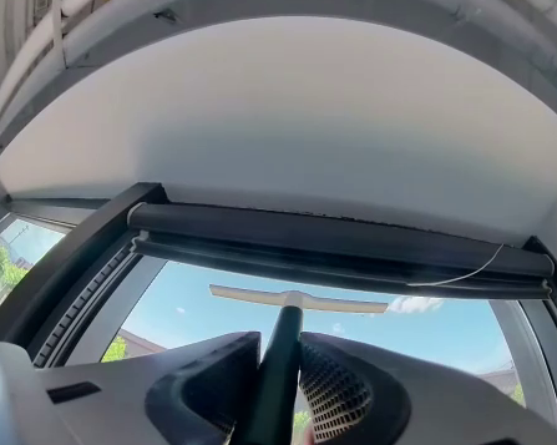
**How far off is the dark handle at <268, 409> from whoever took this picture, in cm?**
6.1 centimetres.

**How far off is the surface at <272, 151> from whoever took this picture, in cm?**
28.9 centimetres.

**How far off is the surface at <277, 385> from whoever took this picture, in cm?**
7.5 centimetres.

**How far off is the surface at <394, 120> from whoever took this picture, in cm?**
22.7 centimetres.

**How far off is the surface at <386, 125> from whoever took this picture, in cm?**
23.3 centimetres.

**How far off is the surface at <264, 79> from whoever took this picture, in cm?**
23.0 centimetres.

